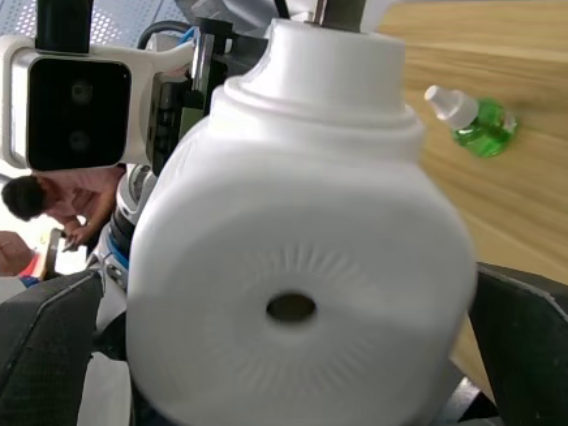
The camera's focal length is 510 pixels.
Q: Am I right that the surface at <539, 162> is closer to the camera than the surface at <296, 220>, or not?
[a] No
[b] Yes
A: [a]
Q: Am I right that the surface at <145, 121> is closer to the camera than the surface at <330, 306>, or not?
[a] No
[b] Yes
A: [a]
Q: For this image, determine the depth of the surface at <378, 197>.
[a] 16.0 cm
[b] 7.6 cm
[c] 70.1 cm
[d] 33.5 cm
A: [b]
